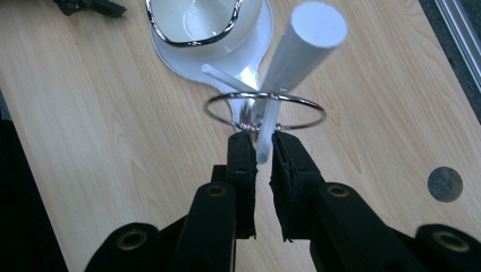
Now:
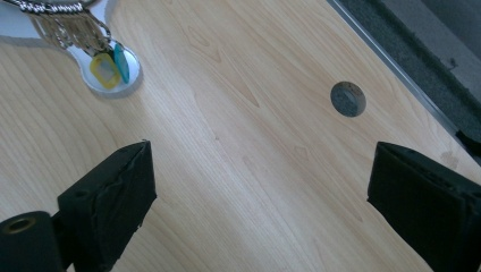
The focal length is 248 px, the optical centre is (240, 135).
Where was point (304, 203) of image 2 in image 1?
hidden
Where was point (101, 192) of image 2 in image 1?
on the gripper
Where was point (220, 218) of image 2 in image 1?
[306, 253]
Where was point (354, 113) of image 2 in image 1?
[446, 199]
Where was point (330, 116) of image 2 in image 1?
[422, 196]
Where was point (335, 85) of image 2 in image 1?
[436, 168]
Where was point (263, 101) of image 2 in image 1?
[366, 169]
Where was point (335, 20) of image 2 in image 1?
[460, 103]
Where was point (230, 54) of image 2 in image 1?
[349, 120]
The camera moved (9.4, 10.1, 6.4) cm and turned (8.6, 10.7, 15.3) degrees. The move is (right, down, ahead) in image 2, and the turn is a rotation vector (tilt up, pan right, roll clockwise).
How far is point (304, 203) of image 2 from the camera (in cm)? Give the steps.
Match in image 1: hidden, so can't triangulate
Depth by eye ≈ 27.4 cm
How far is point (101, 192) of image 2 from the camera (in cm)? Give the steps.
Match in image 1: it moves with the camera, so can't triangulate
Depth by eye ≈ 6.1 cm
